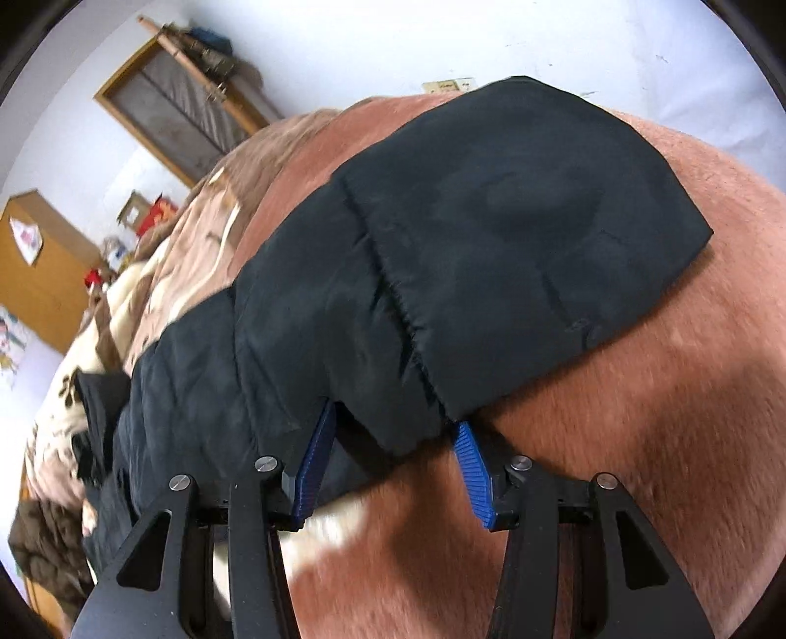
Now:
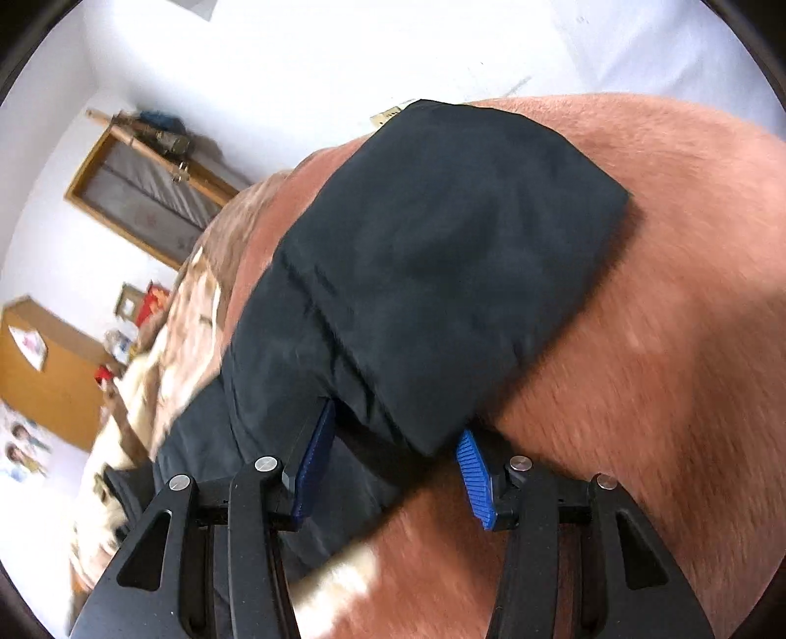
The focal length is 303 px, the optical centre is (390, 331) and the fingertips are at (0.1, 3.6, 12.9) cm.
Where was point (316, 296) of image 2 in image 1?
[374, 227]
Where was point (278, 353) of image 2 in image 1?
[311, 277]
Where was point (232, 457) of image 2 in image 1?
[228, 379]
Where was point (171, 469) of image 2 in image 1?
[153, 381]
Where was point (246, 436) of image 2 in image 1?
[250, 358]
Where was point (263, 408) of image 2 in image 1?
[277, 334]
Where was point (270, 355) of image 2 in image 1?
[301, 277]
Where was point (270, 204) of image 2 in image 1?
[315, 136]
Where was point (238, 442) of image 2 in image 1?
[239, 363]
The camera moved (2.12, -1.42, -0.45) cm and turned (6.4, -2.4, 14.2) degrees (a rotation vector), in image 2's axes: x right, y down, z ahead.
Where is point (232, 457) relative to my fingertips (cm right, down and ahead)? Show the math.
In image 1: (228, 379)
Lens distortion: too large to triangulate
Depth by eye ≈ 15.6 cm
Right of the camera ≈ -9.7 cm
Down from the camera ≈ 7.8 cm
Offset = (right, down, depth) - fingertips = (-9.7, 7.8, 15.6) - (0.1, 3.6, 12.9) = (-9.8, 4.2, 2.7) cm
If I closed now, would that point be between the fingertips? no
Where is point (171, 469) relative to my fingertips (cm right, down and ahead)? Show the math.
In image 1: (153, 381)
Lens distortion: too large to triangulate
Depth by eye ≈ 17.1 cm
Right of the camera ≈ -17.1 cm
Down from the camera ≈ 10.8 cm
Offset = (right, down, depth) - fingertips = (-17.1, 10.8, 17.1) - (0.1, 3.6, 12.9) = (-17.2, 7.2, 4.2) cm
If I closed now, would that point be between the fingertips? no
